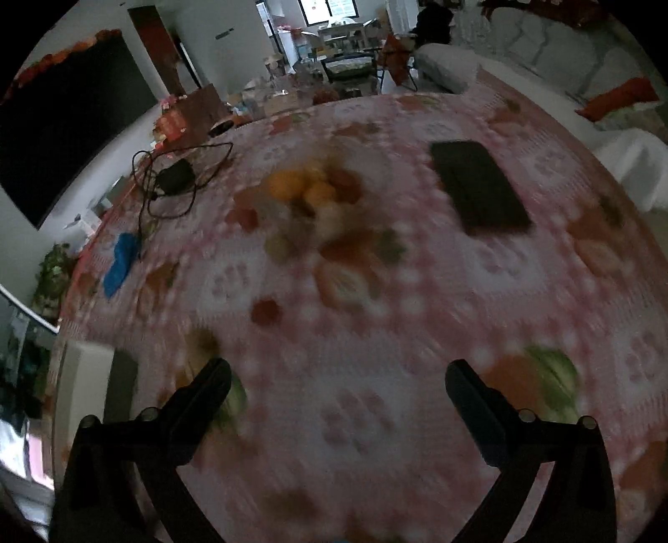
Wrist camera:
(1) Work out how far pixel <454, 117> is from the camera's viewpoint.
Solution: Looks like 0.325 m.
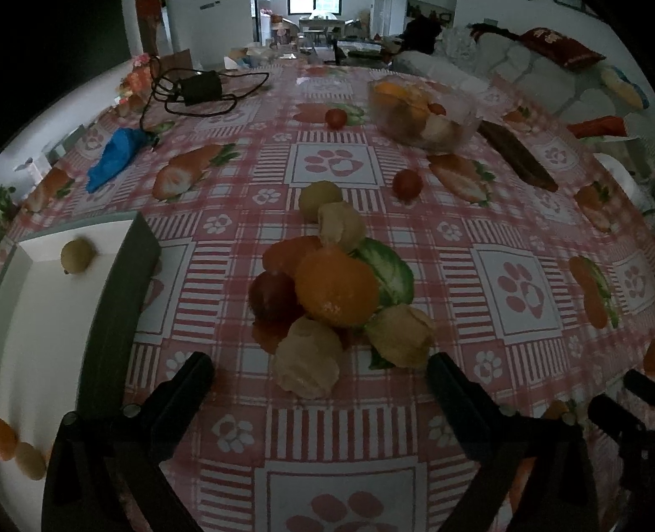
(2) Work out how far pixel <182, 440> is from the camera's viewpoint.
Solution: Looks like 0.083 m.
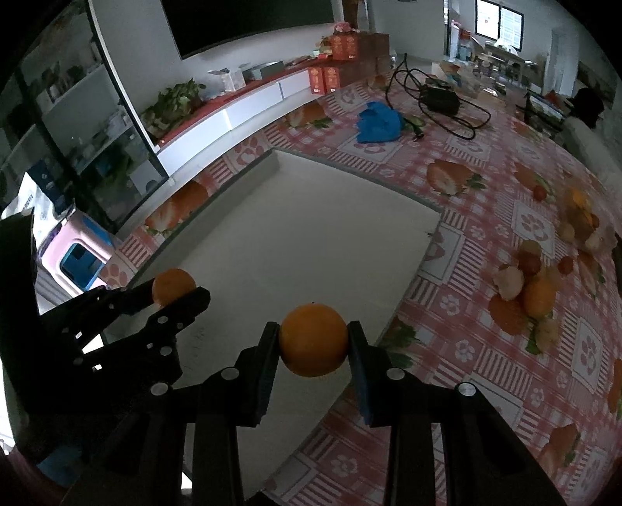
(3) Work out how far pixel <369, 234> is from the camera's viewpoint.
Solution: Looks like 0.219 m.
